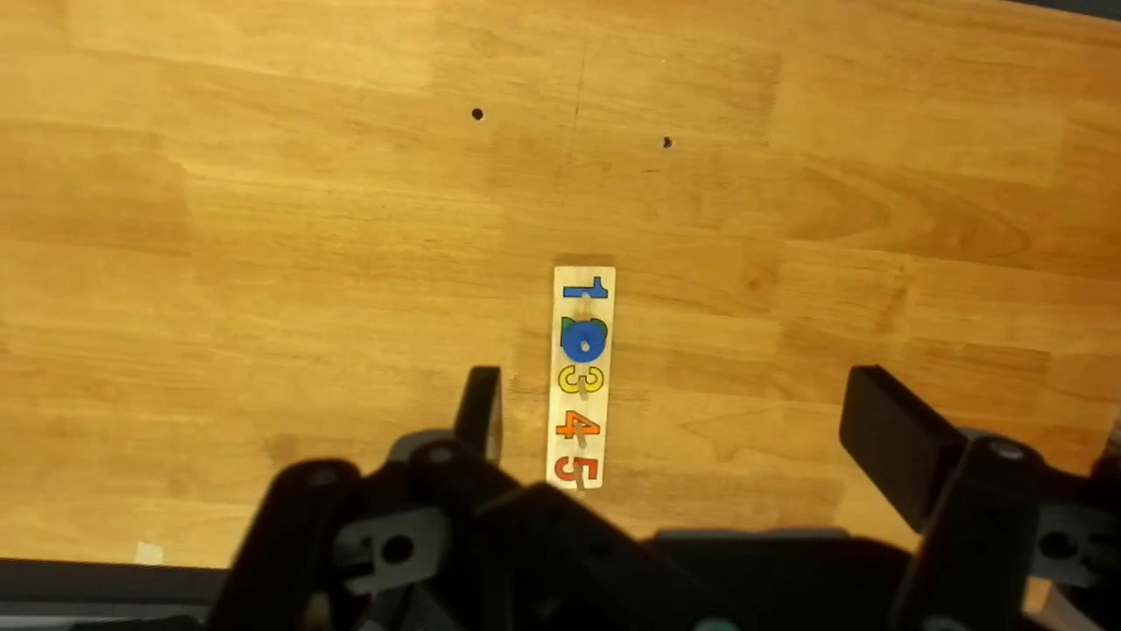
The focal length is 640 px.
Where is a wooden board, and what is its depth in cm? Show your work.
Pixel: (598, 403)
Edges: (550, 377), (608, 379)
Size in pixels = √((608 − 550)² + (379 − 377)²) = 58 px
Real size ≈ 5.4 cm
Distance = focal length × real size / size in pixels = 640 × 5.4 / 58 = 59.6 cm
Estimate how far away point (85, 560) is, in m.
0.609
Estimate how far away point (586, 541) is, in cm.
8.5
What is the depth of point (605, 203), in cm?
55.6
